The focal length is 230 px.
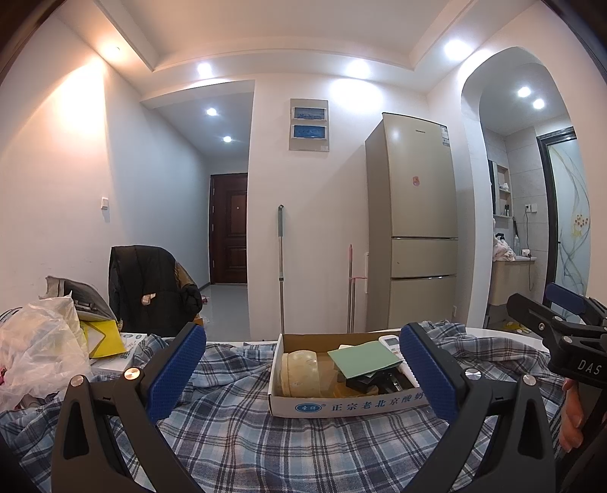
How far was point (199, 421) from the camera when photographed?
0.215 meters

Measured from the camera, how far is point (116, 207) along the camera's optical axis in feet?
5.117

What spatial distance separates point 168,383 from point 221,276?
4543mm

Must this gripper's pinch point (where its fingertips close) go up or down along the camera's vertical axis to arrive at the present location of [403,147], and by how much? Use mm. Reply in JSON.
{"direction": "up", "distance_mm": 714}

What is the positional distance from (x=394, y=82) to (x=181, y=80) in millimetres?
2023

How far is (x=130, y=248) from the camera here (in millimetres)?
1179

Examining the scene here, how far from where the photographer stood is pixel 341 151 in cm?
172.1

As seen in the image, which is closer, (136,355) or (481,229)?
(136,355)

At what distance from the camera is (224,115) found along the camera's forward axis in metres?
2.379

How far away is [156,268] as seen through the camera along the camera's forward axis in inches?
49.02

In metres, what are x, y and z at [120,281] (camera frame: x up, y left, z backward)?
(-0.155, 1.114, -1.093)

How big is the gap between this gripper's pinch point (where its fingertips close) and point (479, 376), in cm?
9.7

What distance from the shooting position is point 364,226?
1769mm

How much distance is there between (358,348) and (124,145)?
2.418 meters

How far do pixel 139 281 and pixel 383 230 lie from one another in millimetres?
1591

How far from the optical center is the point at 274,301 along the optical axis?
5.813 ft

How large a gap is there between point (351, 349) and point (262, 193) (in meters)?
1.566

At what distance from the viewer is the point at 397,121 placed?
123.5 centimetres

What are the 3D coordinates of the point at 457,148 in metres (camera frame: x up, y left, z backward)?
(0.897, -1.281, -1.469)

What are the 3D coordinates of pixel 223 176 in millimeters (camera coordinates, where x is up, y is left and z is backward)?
(1548, 1557, -4187)

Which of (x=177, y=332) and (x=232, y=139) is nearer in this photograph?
(x=177, y=332)

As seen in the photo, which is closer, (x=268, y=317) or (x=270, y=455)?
(x=270, y=455)

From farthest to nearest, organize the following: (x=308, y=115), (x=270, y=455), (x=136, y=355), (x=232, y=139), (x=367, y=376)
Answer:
(x=232, y=139) → (x=308, y=115) → (x=136, y=355) → (x=367, y=376) → (x=270, y=455)

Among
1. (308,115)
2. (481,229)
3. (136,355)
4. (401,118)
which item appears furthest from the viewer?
(308,115)

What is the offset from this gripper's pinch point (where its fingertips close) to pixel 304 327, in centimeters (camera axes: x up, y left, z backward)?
(-53.1, -0.6, -166.0)

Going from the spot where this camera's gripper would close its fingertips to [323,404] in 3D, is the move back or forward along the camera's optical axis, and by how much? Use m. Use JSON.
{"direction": "forward", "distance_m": 0.104}

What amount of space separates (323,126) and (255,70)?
85.1 cm
